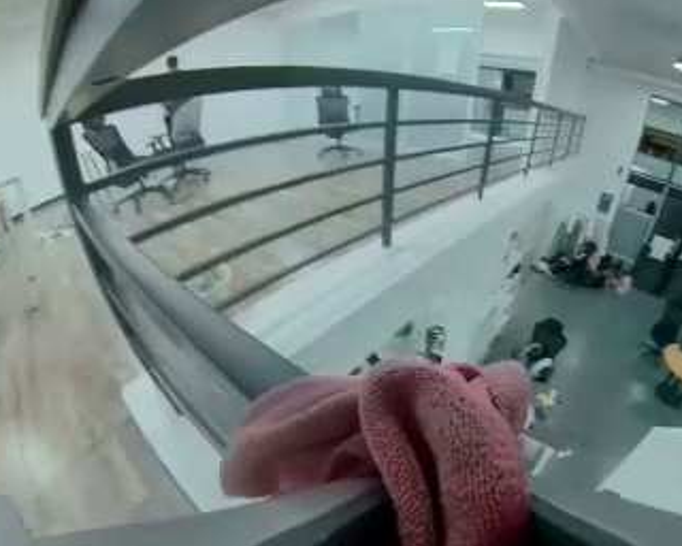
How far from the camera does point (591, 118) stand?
5233 millimetres

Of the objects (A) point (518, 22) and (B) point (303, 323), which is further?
(A) point (518, 22)

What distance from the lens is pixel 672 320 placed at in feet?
11.872

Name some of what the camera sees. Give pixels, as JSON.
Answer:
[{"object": "pink cloth", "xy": [420, 472]}]

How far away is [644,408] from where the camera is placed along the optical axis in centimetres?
315.8

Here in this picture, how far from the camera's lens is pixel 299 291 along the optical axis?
1.578m

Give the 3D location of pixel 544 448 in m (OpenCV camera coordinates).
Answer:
(2.105, 1.918, 2.664)

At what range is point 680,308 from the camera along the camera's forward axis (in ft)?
11.714

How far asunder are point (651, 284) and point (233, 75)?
347.06 inches

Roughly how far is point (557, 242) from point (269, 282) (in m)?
7.607

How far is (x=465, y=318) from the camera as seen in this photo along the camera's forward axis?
128.51 inches

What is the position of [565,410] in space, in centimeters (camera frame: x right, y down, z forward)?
(309.5, 194.9, 351.4)

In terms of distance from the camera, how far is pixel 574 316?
5.200 meters

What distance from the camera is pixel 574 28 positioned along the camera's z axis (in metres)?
3.298

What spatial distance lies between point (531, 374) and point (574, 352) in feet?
5.552

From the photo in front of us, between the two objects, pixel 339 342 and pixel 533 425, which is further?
pixel 533 425

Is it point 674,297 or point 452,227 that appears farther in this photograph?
point 674,297

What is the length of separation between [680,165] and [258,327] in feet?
27.016
